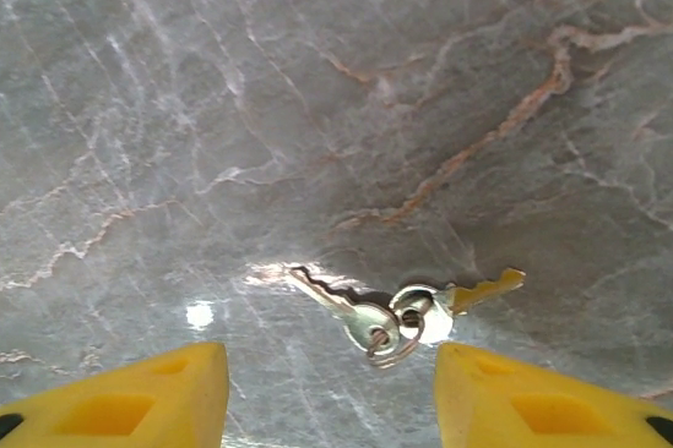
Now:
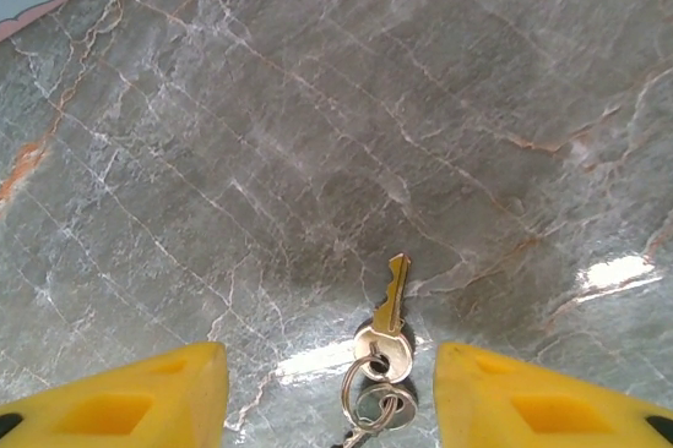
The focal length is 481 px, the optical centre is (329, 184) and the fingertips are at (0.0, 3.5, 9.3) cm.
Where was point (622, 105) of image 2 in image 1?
[426, 55]
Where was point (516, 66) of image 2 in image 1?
out of view
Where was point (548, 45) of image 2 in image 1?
out of view
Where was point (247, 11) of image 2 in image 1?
out of view
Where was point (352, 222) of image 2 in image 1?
[195, 100]
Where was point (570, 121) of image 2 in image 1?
[382, 58]
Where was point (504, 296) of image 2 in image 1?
[300, 201]
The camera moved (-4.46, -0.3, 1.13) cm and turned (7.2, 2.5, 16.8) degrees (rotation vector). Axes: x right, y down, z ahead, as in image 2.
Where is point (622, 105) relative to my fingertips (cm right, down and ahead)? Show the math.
In image 1: (426, 55)
Lens distortion: small
Corrected for the turn = (426, 55) rotated by (-7.2, -2.5, -16.8) degrees = (371, 99)
Parallax in x = 371 - 622 = -251 px
Pixels from centre = 371 - 329 = 42 px
Depth = (focal length * move right - pixels from centre * move ahead) / parallax = (481 * (-4.46) - 42 * 1.13) / (-251) = (-2145.26 - 47.46) / (-251) = -2192.72 / (-251) = 8.7 cm
Right of the camera = (x - centre x) * depth / focal length = (622 - 329) * 8.7 / 481 = 5.3 cm
Down from the camera = (y - centre y) * depth / focal length = (105 - 184) * 8.7 / 481 = -1.4 cm
Offset = (right, down, depth) - fingertips = (5.3, -1.4, 8.7) - (0.0, 3.5, 9.3) = (5.3, -4.9, -0.6) cm
Is that point where the fingertips would close? no
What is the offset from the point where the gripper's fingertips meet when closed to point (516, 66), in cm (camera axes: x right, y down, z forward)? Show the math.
In image 1: out of view, so can't triangulate
Depth ≈ 8.9 cm
Right of the camera = (x - centre x) * depth / focal length = (516 - 329) * 8.9 / 481 = 3.5 cm
Down from the camera = (y - centre y) * depth / focal length = (66 - 184) * 8.9 / 481 = -2.2 cm
Offset = (right, down, depth) - fingertips = (3.5, -2.2, 8.9) - (0.0, 3.5, 9.3) = (3.5, -5.7, -0.4) cm
Is that point where the fingertips would close? no
